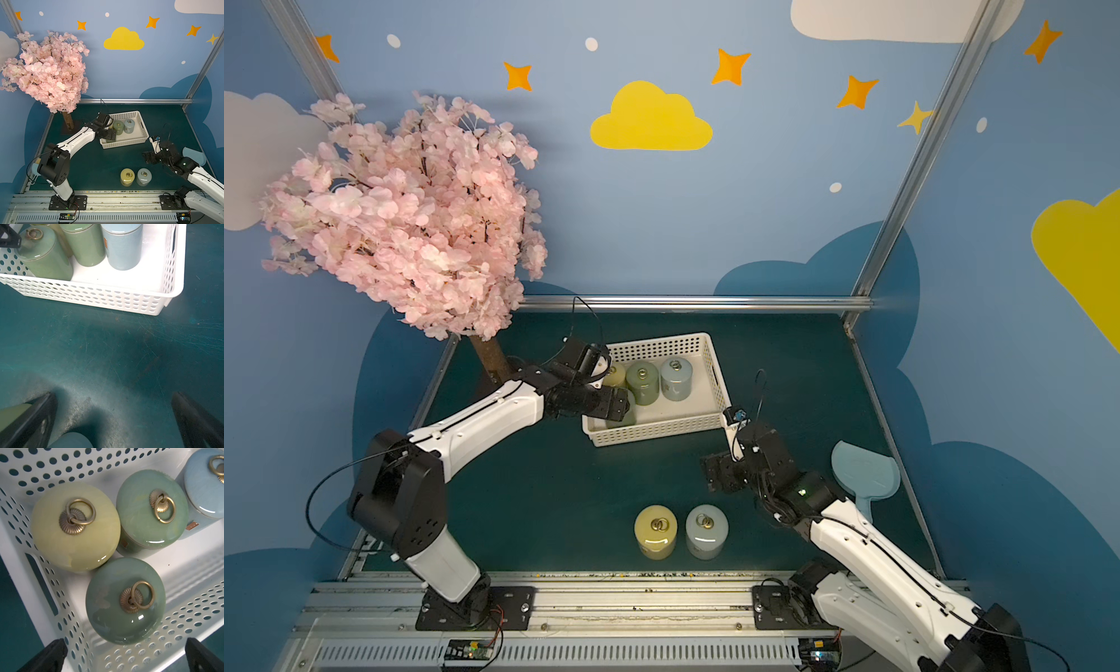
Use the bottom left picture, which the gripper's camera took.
Query: Are the gripper and the yellow canister located at (75, 528) aligned to within 50 mm?
Result: no
Query: State the distance between the gripper fingertips and the pale blue canister located at (212, 485).
Result: about 167 mm
Query: How far does the arm still need to advance before the fingertips are even with the yellow canister located at (75, 528)?
Result: about 44 mm
